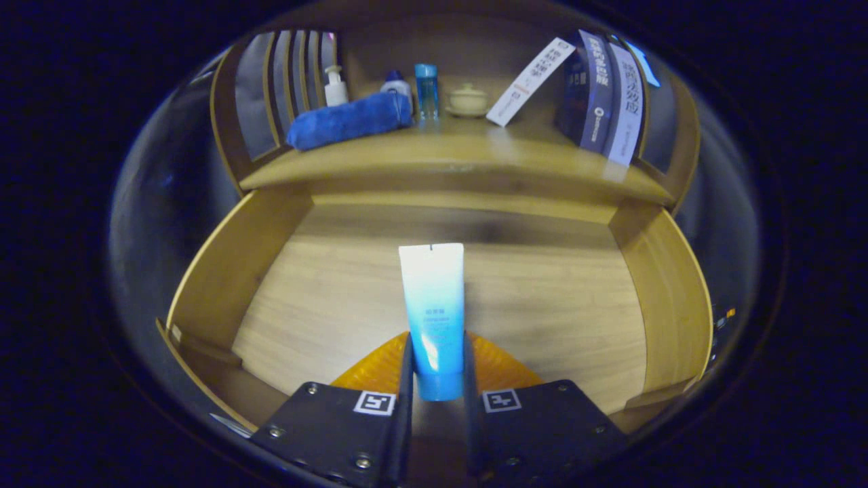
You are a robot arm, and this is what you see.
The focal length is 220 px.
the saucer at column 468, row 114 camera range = 31.7 centimeters.
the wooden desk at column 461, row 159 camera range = 16.3 centimeters.
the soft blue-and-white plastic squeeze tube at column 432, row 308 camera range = 12.1 centimeters.
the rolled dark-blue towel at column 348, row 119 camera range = 21.2 centimeters.
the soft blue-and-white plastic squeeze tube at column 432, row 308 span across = 3.2 centimeters.
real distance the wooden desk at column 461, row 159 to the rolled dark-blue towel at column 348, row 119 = 17.5 centimeters.
